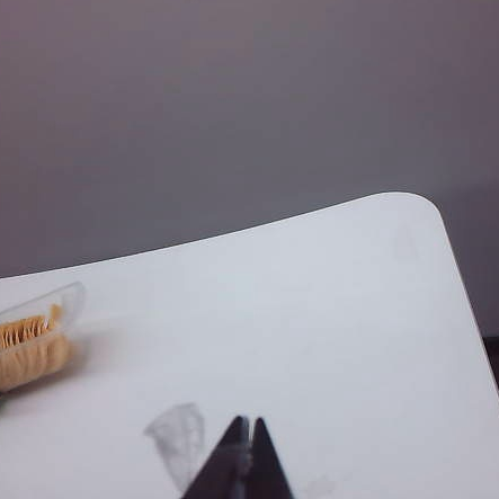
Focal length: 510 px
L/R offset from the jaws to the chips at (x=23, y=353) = 18.9 cm left
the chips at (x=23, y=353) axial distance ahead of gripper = 19.8 cm
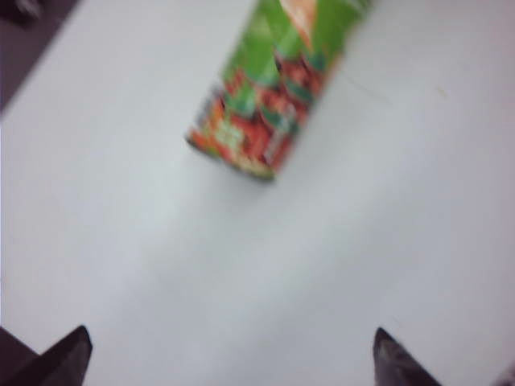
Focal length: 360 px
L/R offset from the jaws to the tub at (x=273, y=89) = 1.3 cm right
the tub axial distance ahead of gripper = 14.3 cm
